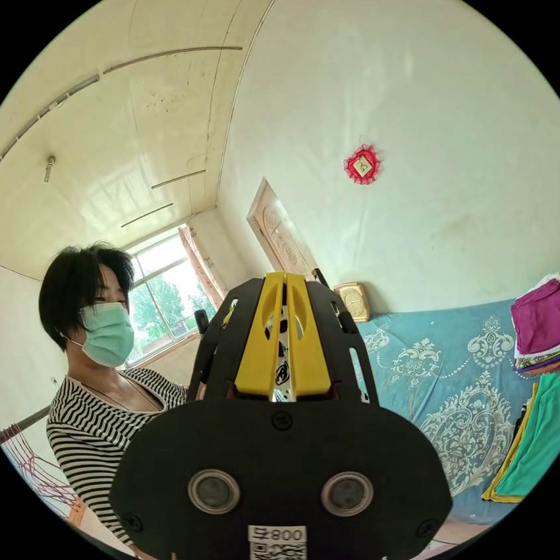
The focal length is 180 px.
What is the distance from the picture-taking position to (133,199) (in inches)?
84.87

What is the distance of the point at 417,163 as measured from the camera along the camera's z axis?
27.67 inches

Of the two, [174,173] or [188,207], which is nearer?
[174,173]

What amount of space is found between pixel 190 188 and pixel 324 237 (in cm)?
262.0

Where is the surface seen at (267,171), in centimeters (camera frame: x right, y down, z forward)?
(-13.8, -119.3, 182.5)

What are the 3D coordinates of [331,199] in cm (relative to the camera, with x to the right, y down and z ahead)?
(41.1, -64.1, 134.7)

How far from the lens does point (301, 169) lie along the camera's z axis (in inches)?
56.25

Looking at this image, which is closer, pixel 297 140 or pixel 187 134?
pixel 297 140

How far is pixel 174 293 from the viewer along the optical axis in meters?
3.476

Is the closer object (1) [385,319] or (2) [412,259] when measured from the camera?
(2) [412,259]

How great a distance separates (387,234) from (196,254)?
3414mm

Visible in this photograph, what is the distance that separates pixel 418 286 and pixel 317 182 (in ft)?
3.626

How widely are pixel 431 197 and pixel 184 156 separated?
284.5 centimetres

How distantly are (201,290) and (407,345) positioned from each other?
359.9cm

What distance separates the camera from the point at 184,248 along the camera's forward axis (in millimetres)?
3409

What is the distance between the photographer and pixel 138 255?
335.7cm

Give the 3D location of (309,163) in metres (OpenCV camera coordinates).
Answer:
(0.240, -0.962, 1.328)

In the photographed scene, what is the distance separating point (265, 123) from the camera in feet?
4.734

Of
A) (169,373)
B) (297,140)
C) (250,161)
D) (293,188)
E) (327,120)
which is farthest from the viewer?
(169,373)

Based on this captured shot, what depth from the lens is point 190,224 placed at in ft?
11.738

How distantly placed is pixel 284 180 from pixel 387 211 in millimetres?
1072

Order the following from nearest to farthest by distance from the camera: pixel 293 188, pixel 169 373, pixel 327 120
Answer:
pixel 327 120 < pixel 293 188 < pixel 169 373

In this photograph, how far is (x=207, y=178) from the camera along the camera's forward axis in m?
2.803
